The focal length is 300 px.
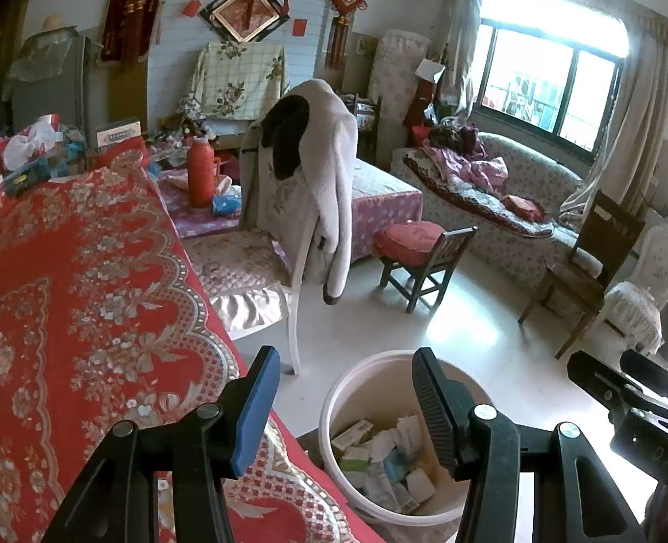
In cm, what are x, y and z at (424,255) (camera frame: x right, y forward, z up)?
(41.7, 136.4, 7.6)

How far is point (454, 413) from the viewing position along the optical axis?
7.7cm

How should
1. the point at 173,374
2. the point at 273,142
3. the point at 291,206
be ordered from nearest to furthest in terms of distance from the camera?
the point at 173,374, the point at 273,142, the point at 291,206

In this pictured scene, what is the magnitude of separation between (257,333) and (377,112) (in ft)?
9.069

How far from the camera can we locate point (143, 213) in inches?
23.24

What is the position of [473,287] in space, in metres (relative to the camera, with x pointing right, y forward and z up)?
(0.928, 1.867, -0.101)

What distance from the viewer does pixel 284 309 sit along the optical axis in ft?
2.992

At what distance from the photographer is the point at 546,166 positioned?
205.7cm

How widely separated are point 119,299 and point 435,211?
2329mm

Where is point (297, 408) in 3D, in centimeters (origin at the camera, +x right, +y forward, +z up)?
(-14.1, 104.8, -51.0)

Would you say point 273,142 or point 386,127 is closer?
point 273,142

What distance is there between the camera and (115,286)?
0.401 m

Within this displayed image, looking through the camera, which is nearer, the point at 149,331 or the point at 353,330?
the point at 149,331

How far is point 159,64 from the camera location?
1.794m

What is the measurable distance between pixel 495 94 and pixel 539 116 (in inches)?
22.60

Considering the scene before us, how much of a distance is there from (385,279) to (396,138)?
2.107m

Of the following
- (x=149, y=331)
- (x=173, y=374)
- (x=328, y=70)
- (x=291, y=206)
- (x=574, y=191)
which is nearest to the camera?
(x=173, y=374)

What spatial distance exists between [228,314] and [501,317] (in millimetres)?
1577

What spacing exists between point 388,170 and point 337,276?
8.130 ft

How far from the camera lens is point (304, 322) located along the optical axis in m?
1.406

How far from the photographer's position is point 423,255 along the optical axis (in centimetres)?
136.6

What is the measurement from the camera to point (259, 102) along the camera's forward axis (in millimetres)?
2517

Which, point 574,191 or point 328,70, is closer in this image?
point 574,191
